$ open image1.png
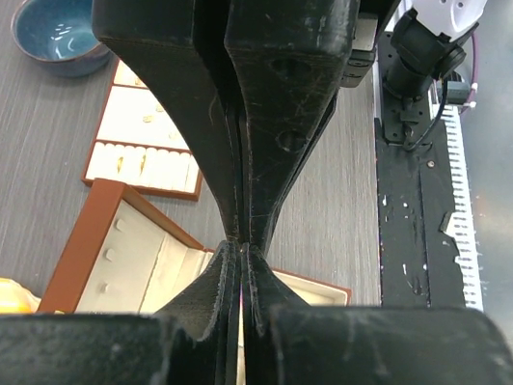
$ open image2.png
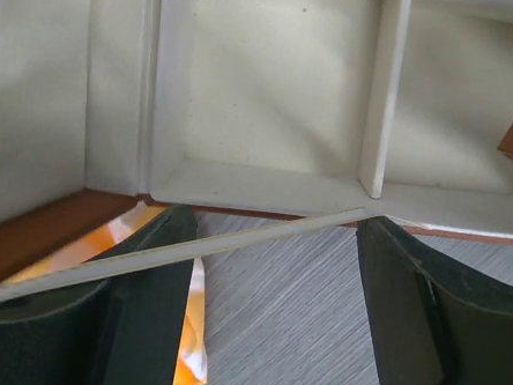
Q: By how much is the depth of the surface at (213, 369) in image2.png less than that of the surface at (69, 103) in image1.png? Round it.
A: 31 cm
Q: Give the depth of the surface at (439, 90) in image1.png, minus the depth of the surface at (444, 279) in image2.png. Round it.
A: 50 cm
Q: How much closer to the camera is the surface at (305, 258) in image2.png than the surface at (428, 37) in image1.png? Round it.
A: 23 cm
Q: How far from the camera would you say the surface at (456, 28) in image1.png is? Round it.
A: approx. 43 cm
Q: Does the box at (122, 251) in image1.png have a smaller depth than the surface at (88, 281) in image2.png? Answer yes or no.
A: no
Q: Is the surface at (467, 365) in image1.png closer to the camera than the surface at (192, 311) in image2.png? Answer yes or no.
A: yes
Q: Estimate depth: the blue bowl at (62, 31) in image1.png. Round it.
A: approx. 57 cm
